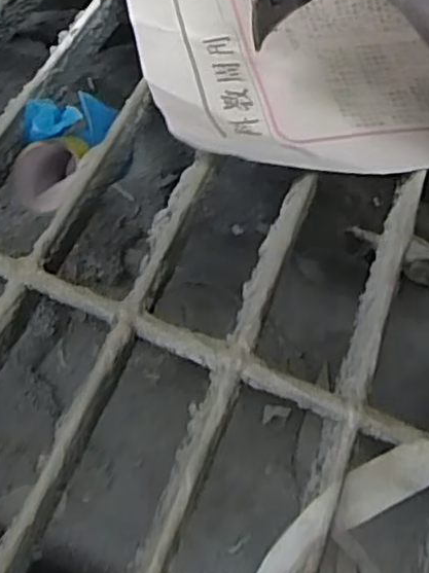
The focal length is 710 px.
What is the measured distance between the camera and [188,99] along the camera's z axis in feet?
0.98

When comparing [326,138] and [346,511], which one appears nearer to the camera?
[346,511]

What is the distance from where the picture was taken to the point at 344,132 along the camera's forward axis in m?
0.30

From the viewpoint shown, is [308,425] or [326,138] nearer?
[326,138]

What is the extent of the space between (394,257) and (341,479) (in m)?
0.09

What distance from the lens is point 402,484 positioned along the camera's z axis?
0.780 ft

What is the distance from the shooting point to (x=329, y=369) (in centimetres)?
53.6

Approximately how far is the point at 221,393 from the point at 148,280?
5.0cm

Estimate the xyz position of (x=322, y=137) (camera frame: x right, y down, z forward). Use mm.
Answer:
(46, -63, 298)

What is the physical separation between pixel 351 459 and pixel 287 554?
36mm

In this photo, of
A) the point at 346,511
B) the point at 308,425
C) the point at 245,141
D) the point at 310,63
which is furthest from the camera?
the point at 308,425

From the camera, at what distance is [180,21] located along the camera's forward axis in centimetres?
32.1

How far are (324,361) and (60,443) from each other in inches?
13.29

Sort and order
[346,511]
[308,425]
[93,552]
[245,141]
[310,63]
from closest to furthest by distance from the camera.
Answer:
[346,511], [245,141], [310,63], [93,552], [308,425]

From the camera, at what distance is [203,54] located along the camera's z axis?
1.030 ft

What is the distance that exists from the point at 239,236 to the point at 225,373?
336mm

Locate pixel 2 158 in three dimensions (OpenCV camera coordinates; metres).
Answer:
(-0.088, -0.053, 0.287)

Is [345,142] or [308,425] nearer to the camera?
[345,142]

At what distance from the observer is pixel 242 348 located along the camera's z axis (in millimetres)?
249

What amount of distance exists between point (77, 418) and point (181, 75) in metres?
0.16

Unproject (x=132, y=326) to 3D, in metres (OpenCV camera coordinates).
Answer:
(-0.029, 0.014, 0.249)

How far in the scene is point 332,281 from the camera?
1.832 feet

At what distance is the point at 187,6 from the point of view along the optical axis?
0.33 meters
